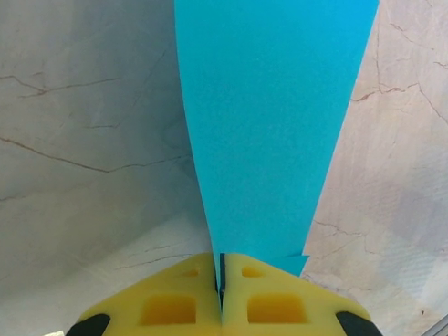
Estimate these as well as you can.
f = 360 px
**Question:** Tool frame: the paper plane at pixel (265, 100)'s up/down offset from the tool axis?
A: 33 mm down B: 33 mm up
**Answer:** B

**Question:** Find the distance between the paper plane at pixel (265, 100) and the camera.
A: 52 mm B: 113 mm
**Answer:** B

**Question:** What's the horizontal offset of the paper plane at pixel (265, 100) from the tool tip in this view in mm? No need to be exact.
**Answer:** 14 mm right.

